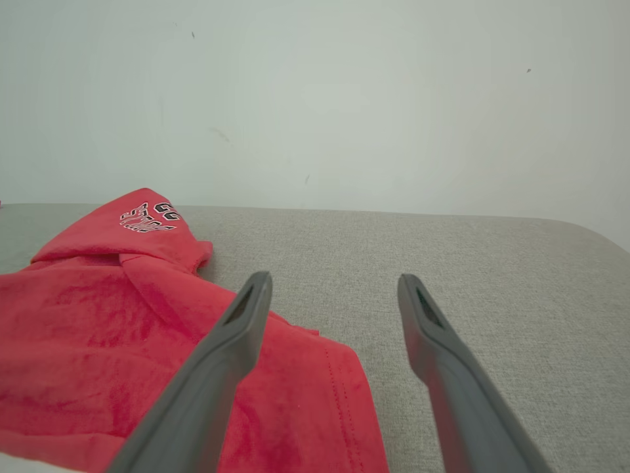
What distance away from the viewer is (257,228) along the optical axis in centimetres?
39.2

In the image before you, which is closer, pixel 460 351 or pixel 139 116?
pixel 460 351

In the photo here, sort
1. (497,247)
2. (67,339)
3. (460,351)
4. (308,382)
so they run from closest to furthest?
(460,351) → (308,382) → (67,339) → (497,247)

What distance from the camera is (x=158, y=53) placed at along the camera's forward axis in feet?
1.96

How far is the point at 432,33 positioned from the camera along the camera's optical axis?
0.52 meters

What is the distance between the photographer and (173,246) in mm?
253

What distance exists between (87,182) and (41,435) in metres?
0.69

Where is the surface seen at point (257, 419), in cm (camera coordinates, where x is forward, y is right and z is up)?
(15.7, -2.9, -9.2)

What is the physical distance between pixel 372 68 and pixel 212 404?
595 mm

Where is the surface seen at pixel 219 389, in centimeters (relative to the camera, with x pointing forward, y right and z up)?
(6.9, -2.1, -3.3)

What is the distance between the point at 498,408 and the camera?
0.06 metres

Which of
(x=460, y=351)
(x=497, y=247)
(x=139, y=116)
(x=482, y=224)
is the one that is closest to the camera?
(x=460, y=351)

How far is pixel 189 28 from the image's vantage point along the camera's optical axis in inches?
22.59

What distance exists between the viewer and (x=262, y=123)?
2.024 feet

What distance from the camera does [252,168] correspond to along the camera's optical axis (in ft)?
2.14

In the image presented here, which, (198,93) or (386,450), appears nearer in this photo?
(386,450)

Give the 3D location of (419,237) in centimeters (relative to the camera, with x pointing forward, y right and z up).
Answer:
(36.8, 12.2, -0.1)

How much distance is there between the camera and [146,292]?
0.700 feet

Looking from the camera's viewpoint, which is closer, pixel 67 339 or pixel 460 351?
pixel 460 351

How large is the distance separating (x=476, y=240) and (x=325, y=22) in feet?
1.40

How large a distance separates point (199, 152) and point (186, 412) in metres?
0.66

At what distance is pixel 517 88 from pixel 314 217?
422 millimetres

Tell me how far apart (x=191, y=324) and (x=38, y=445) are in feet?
0.29
